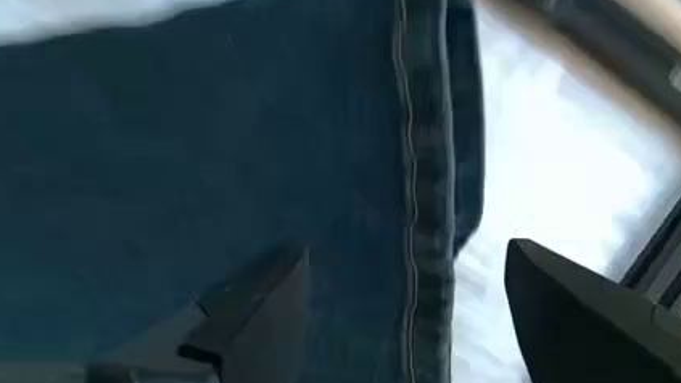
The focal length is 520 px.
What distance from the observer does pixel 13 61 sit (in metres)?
0.212

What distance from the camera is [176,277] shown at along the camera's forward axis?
221 millimetres

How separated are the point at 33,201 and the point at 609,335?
220 millimetres

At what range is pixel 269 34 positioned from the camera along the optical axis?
8.32 inches

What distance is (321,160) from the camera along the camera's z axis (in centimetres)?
21.7

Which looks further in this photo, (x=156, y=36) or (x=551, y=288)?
(x=156, y=36)

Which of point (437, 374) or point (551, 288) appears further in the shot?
point (437, 374)

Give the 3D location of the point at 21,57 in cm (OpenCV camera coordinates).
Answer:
(-12.9, -5.5, 21.1)

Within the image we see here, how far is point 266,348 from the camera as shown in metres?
0.077

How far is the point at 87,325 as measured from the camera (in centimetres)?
22.1

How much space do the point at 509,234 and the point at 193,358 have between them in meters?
0.187

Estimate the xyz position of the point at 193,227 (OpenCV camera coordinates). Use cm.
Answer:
(-6.1, 1.5, 21.9)

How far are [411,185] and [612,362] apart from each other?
5.94 inches

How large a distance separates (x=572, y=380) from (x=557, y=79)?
16.9cm

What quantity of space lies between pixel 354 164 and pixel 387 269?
0.046 m

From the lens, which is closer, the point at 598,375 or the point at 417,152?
the point at 598,375

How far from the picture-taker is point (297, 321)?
0.095 metres

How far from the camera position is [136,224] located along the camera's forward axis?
0.218 metres

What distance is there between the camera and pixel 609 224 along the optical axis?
0.740ft

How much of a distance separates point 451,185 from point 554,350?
0.136 m

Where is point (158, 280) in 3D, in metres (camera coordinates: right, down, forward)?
(-0.075, 0.037, 0.220)
